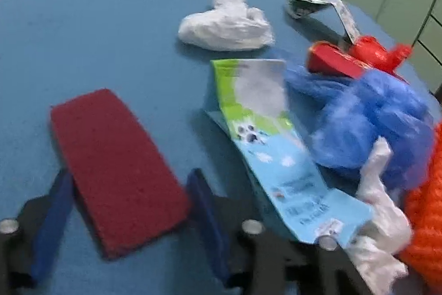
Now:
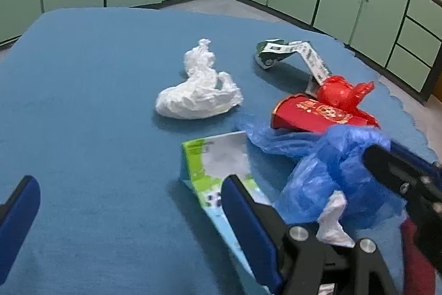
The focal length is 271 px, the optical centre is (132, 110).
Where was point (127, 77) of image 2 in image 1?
[148, 4]
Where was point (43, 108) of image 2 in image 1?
[51, 26]
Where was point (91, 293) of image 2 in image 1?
[82, 238]
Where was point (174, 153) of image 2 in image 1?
[197, 81]
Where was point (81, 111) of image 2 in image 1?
[94, 31]
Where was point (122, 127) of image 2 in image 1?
[139, 49]
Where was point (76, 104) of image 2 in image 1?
[89, 24]
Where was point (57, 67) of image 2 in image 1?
out of view
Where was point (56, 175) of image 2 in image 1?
[57, 92]
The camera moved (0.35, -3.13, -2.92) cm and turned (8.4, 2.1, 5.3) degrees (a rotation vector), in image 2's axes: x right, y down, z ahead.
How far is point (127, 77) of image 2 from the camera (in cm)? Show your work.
Match in image 1: (148, 4)
Lens distortion: too large to triangulate
Estimated depth ≈ 30.0 cm
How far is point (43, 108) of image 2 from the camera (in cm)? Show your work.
Match in image 1: (51, 26)
Lens distortion: too large to triangulate
Estimated depth ≈ 25.6 cm
